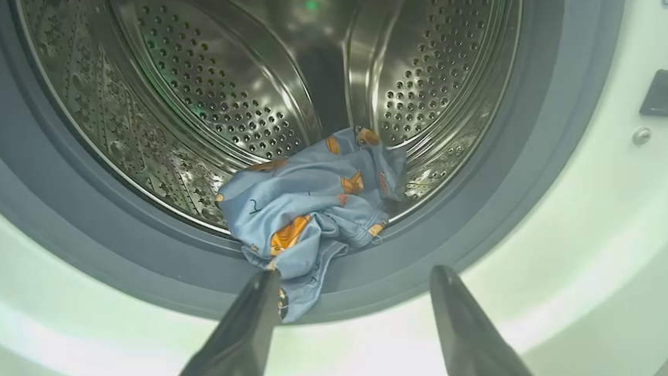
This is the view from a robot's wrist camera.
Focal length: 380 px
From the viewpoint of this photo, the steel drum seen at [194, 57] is 0.498 meters away.
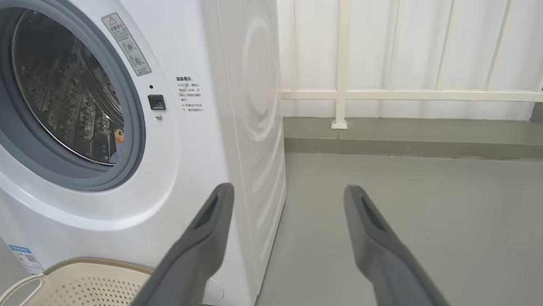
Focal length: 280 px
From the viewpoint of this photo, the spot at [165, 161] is 0.438 meters away.
